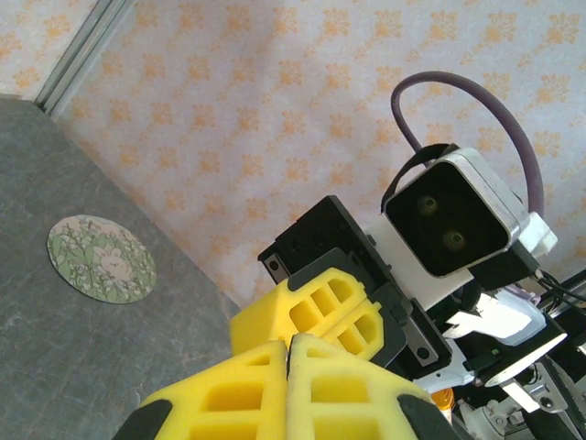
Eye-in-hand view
1. From the camera's point of view, is the surface at x=122, y=420 or the surface at x=513, y=213 farther away?
The surface at x=122, y=420.
2. Which one is more distant from the lens: the surface at x=333, y=245 or the surface at x=258, y=270?
The surface at x=258, y=270.
3. Guess how far the surface at x=481, y=258 is from the lens. No need to be exact.
~14 centimetres.
4. Give the depth of the surface at x=280, y=133 relative to the camera. No need to be exact.
~73 centimetres.
5. From this vantage point, how far off is the surface at x=375, y=126? No need to be exact.
~70 centimetres.
6. what is distance between the surface at x=481, y=258 and the surface at x=122, y=420
No need to be exact.
~46 centimetres.
7. Find the real distance, not the image one, between the surface at x=513, y=213 and the surface at x=375, y=126. No need to be exact.
~60 centimetres.
